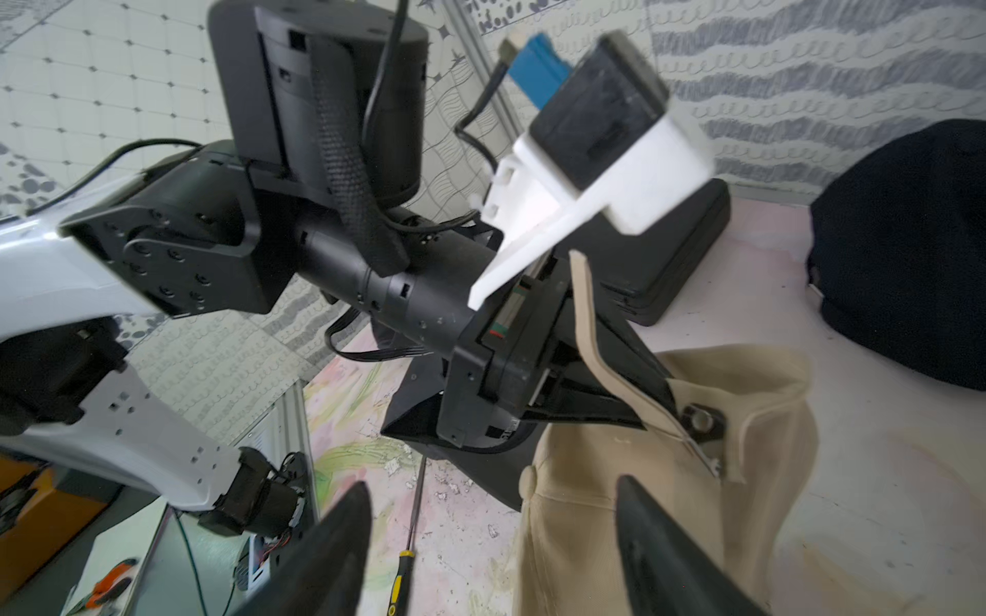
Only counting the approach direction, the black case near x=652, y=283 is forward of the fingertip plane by 29 cm.
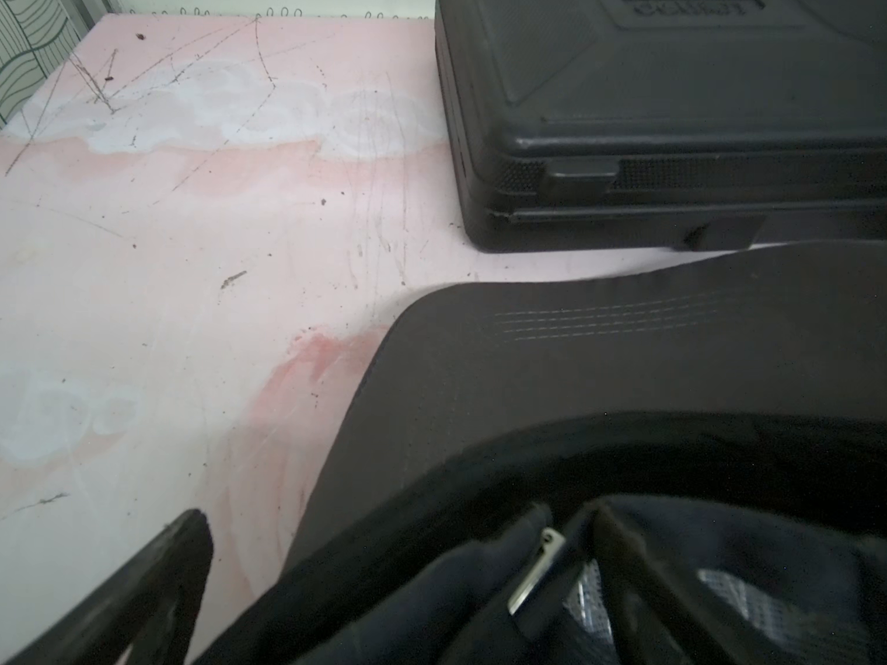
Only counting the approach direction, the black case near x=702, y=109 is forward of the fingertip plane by 10 cm.
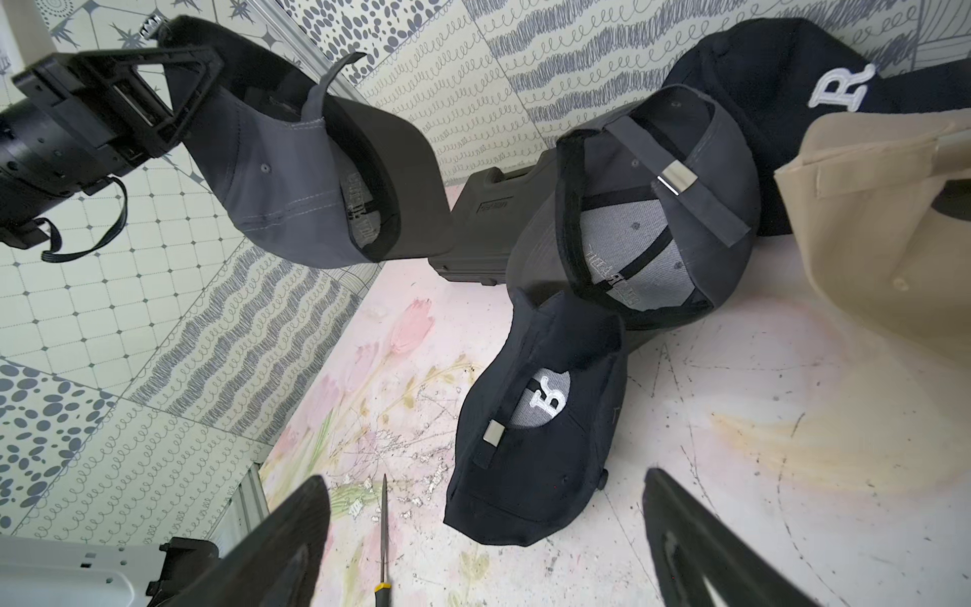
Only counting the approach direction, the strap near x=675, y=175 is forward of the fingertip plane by 20 cm.
